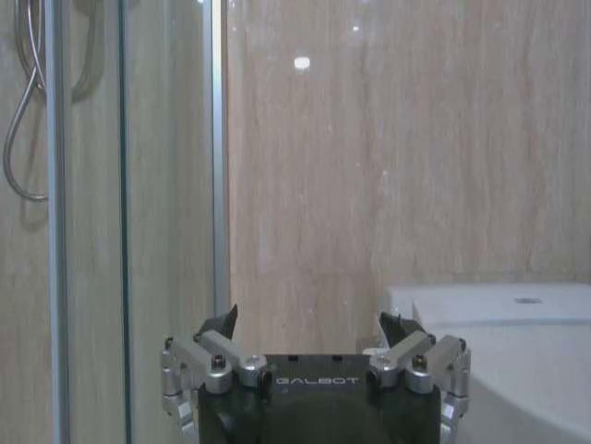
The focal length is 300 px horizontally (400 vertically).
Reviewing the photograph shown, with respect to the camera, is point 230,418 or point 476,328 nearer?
point 230,418

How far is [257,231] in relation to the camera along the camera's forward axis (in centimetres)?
76.2

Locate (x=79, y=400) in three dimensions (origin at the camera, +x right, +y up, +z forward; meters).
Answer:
(-0.255, -0.149, 0.337)

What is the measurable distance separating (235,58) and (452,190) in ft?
1.99

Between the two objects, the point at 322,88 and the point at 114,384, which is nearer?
the point at 114,384

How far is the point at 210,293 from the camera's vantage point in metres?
0.72

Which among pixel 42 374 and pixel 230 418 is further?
pixel 42 374

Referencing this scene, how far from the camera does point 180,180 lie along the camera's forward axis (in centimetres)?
74.7

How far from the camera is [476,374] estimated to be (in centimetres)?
37.4

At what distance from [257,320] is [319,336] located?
16.2cm

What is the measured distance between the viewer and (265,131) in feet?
2.51

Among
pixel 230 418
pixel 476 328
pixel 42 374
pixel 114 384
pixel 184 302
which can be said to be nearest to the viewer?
pixel 230 418

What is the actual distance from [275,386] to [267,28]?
784 mm

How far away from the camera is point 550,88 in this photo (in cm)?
71.8

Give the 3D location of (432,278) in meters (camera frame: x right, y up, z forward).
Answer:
(0.330, -0.095, 0.737)

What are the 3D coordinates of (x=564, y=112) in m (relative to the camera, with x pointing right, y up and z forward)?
(0.647, 0.213, 0.716)

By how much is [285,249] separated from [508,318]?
473 millimetres

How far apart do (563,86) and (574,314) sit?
494mm

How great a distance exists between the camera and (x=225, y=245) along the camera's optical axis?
743 millimetres

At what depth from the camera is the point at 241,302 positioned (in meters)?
0.76

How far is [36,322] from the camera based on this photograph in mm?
761

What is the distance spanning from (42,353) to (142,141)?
1.610 feet

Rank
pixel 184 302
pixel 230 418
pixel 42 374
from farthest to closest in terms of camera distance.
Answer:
pixel 42 374 > pixel 184 302 > pixel 230 418
